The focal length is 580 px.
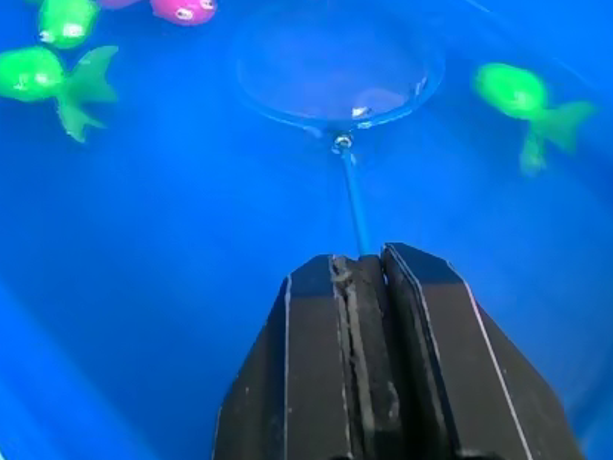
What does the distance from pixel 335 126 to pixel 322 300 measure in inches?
4.44

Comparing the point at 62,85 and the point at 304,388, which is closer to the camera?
the point at 304,388

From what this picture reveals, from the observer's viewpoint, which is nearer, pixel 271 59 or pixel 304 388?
pixel 304 388

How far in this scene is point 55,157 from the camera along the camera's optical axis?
16.9 cm

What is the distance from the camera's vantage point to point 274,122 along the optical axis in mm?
175

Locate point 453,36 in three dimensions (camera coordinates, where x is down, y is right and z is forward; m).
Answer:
(-0.066, 0.050, 0.193)

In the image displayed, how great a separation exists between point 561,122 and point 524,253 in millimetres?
49

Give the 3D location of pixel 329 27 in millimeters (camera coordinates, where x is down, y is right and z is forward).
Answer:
(-68, 8, 192)

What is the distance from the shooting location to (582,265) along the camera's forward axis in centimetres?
16.8

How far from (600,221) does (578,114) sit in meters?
0.035

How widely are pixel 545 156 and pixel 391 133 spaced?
0.164 ft

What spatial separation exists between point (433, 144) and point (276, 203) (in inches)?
2.08

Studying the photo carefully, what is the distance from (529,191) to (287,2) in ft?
0.332

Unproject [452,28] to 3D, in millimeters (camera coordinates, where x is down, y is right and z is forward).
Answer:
(-69, 50, 194)

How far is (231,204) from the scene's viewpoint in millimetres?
164

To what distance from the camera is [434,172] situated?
0.174m

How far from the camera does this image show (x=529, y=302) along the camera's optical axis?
0.161 meters

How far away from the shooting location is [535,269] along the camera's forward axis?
0.165 metres

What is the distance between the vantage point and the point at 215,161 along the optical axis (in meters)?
0.169

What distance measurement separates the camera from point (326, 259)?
8.6cm

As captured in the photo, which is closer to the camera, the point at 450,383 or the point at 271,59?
the point at 450,383
